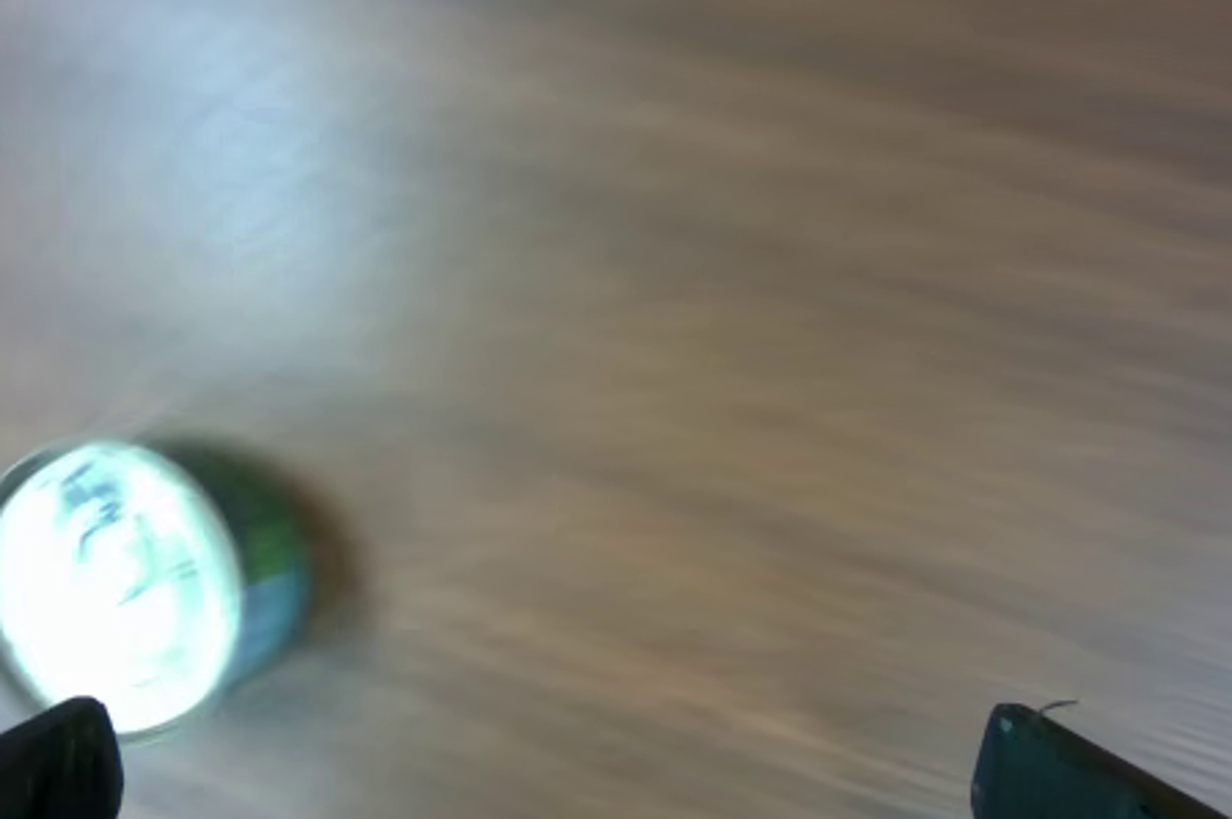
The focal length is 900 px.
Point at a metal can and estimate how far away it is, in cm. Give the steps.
Position in the image: (136, 553)
Endpoints: (140, 443), (140, 735)
Apparent span = 735 - 443 = 292 px
Real span ≈ 7.0 cm
Distance = focal length · real span / apparent span = 900 · 7.0 / 292 = 21.6 cm
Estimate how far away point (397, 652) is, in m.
0.23
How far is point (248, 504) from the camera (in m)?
0.22
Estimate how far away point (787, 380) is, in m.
0.20
